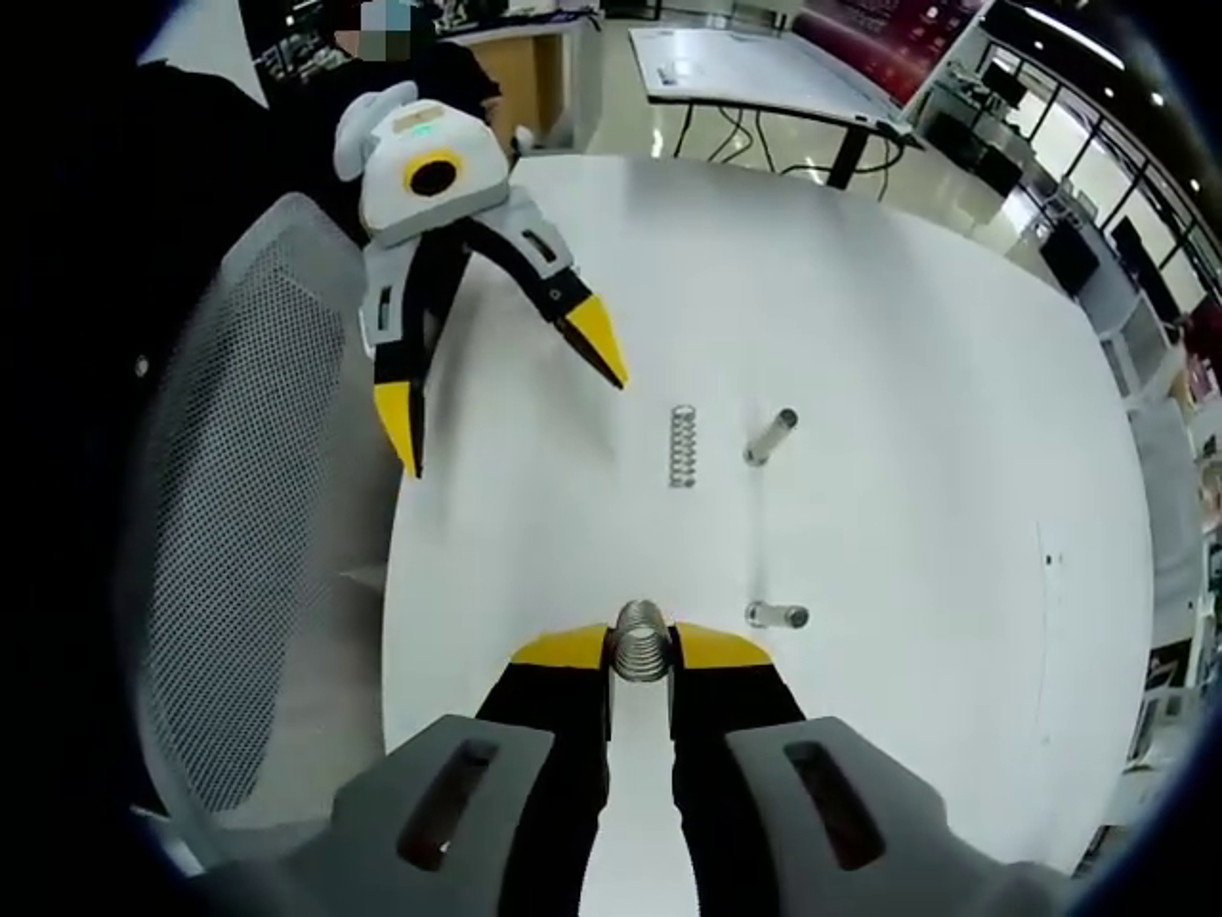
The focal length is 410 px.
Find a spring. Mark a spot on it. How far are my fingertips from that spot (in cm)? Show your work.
Where the fingertips would meet: at (639, 635), depth ≈ 12.5 cm
Spring: at (680, 415), depth ≈ 26.6 cm
Ahead = object depth - fingertip depth = 26.6 - 12.5 = 14.1 cm
Right of the fingertips ≈ 3.1 cm
Down from the fingertips ≈ -8.5 cm
Straight-line distance = √(ahead² + right² + down²) = √(14.1² + 3.1² + (-8.5)²) = 16.8 cm
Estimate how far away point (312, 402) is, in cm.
21.2
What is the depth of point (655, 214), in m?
0.35
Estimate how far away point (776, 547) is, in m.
0.23
